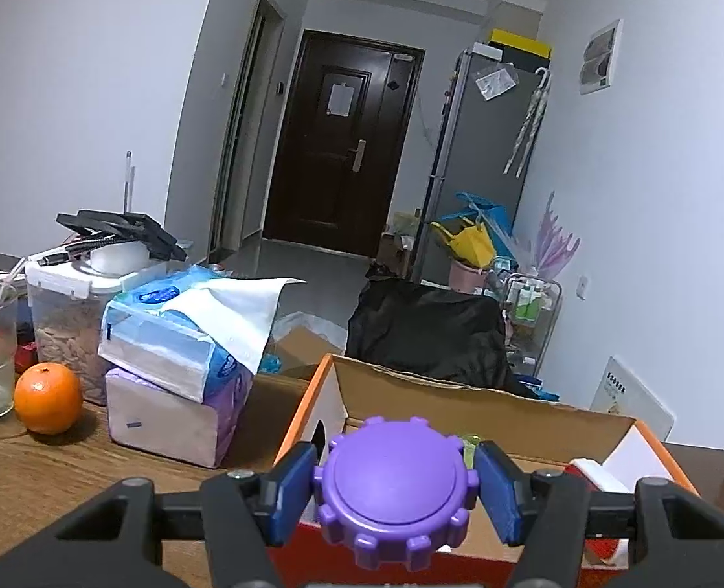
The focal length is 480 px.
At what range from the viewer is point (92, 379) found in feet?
1.300

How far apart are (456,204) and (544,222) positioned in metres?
0.674

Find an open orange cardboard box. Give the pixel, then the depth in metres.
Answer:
(322, 414), 0.391 metres

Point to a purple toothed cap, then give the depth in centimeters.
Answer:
[397, 501], 12.0 centimeters

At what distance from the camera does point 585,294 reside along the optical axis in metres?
1.722

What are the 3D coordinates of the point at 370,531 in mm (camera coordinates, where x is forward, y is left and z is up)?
(114, -1, -61)

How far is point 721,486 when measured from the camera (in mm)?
448

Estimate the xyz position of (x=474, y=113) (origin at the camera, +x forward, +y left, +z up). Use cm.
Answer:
(276.0, -66.5, 111.4)

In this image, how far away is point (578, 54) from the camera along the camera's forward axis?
2202 mm

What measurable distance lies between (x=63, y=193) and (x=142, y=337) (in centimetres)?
275.3

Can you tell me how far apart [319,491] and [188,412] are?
251mm

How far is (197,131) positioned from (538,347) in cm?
225.3

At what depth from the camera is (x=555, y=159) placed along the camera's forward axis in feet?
7.719

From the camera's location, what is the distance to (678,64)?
4.022ft

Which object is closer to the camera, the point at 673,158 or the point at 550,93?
the point at 673,158

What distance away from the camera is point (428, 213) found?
2951 millimetres

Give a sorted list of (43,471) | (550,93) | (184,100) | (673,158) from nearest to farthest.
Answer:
(43,471) < (673,158) < (184,100) < (550,93)

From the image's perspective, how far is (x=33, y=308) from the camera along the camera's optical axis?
382 mm

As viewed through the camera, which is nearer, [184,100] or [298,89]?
[184,100]
